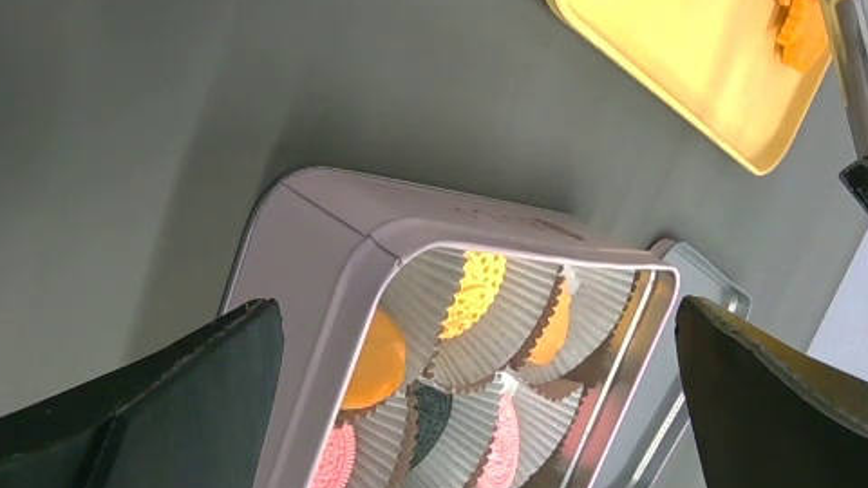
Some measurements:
Is the pointing axis of your fingers within 0.05 m of the pink cookie seen at (x=337, y=465)?
=> nope
Does the end effector need a leftward or rightward shift to align with the yellow tray seen at (x=686, y=18)?
=> right
In the approach direction, what's the distance between the fingertips and the pink cookie seen at (x=337, y=465)? No need to be exact.
=> 0.01 m
How far forward of the tool tip is the yellow tray seen at (x=686, y=18), along the tool axis? No need to be exact.
=> 0.21 m
